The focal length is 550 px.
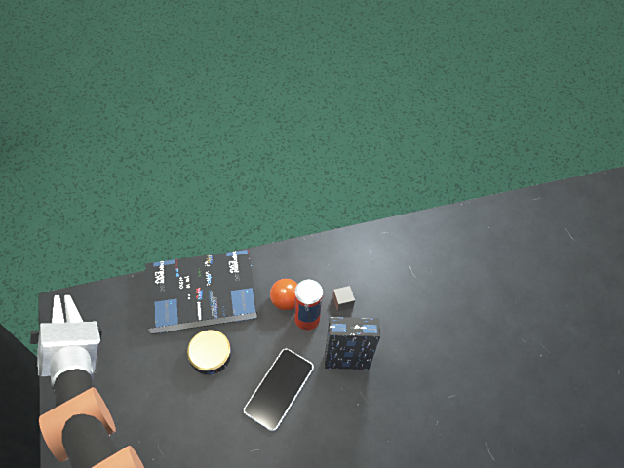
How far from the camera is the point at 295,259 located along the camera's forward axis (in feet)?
4.087

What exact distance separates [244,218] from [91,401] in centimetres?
149.3

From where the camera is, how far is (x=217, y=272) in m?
1.185

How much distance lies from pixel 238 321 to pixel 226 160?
1.183m

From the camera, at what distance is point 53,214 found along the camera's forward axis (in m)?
2.050

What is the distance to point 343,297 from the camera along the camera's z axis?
115.7 centimetres

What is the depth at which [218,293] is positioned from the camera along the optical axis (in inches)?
45.57

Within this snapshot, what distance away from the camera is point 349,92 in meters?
2.457

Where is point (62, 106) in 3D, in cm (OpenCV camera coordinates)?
(-108.5, -55.4, 236.0)

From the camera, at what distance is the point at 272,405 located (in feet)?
3.470

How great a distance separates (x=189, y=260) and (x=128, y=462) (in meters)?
0.744

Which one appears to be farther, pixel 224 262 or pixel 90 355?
pixel 224 262

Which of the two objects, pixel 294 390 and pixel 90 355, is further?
pixel 294 390

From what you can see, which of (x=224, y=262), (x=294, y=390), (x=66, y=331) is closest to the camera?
(x=66, y=331)

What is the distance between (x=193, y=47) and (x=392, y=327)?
6.373 ft

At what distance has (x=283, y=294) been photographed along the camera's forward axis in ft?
3.697

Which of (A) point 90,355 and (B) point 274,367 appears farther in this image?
(B) point 274,367

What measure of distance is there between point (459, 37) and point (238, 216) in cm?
147.4

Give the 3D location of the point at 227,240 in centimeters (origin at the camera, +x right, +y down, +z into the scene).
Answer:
(-31.1, 2.3, 201.2)

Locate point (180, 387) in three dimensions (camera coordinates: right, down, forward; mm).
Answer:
(-260, 304, 1078)

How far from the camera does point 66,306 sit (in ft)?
2.586

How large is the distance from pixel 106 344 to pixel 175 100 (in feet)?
5.000

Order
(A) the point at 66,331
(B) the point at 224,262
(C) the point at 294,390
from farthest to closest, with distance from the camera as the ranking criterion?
1. (B) the point at 224,262
2. (C) the point at 294,390
3. (A) the point at 66,331
